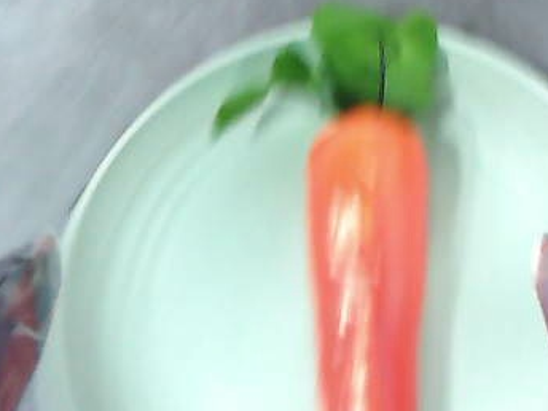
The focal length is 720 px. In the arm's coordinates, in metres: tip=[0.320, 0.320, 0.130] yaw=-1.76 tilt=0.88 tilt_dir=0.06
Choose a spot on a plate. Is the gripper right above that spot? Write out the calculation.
Plate: at (177, 376)
Spot straight below the gripper: (381, 335)
Offset right in the picture ≈ -0.078 m
Offset up in the picture ≈ -0.005 m
Picture right, in the arm's axes = (cos(yaw), sin(yaw)) = (cos(-1.76), sin(-1.76)) = (-0.188, -0.982)
Picture up, in the arm's axes = (-sin(yaw), cos(yaw)) = (0.982, -0.188)
Move = offset right * picture right + offset up * picture up = -0.078 * (-0.188, -0.982) + (-0.005) * (0.982, -0.188) = (0.010, 0.078) m
New position = tip + move = (0.320, 0.320) + (0.010, 0.078) = (0.330, 0.398) m
Length of the move = sqrt(0.010^2 + 0.078^2) = 0.079 m
Lined up (within 0.02 m)? 0.079 >= 0.02, so no
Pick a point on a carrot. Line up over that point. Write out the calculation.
Carrot: at (375, 70)
Spot straight below the gripper: (381, 335)
Offset right in the picture ≈ 0.004 m
Offset up in the picture ≈ 0.080 m
Picture right, in the arm's axes = (cos(yaw), sin(yaw)) = (cos(-1.76), sin(-1.76)) = (-0.188, -0.982)
Picture up, in the arm's axes = (-sin(yaw), cos(yaw)) = (0.982, -0.188)
Move = offset right * picture right + offset up * picture up = 0.004 * (-0.188, -0.982) + 0.080 * (0.982, -0.188) = (0.078, -0.019) m
New position = tip + move = (0.320, 0.320) + (0.078, -0.019) = (0.398, 0.301) m
Length of the move = sqrt(0.078^2 + (-0.019)^2) = 0.080 m
Lined up before moving (within 0.02 m)? 0.080 >= 0.02, so no
